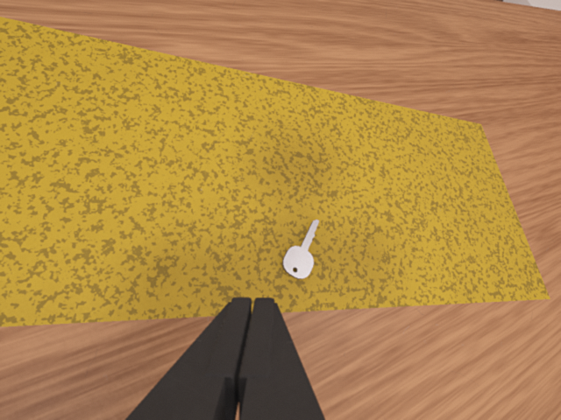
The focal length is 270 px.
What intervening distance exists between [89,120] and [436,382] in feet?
1.034

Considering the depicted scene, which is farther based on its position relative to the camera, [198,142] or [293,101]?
[293,101]

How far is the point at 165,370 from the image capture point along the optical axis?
0.492 ft

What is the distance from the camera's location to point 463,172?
0.966 ft

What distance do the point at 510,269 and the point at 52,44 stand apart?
0.443m

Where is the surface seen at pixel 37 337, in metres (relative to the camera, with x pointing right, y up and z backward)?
(-0.127, -0.066, -0.139)

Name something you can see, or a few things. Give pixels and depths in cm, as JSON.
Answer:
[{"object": "key", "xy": [301, 255], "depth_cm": 19.6}]

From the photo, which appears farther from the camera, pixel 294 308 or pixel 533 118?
pixel 533 118

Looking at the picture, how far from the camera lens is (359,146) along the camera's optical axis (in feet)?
0.854

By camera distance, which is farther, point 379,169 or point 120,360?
point 379,169

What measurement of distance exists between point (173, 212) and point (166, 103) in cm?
9.3

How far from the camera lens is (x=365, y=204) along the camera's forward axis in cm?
23.6

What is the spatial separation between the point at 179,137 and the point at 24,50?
124 mm

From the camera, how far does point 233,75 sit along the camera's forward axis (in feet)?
0.801

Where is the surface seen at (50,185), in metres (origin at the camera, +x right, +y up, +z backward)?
(-0.143, 0.016, -0.166)

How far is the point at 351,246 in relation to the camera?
8.52 inches

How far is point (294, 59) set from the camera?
0.912ft

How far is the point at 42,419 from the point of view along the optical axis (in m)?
0.128
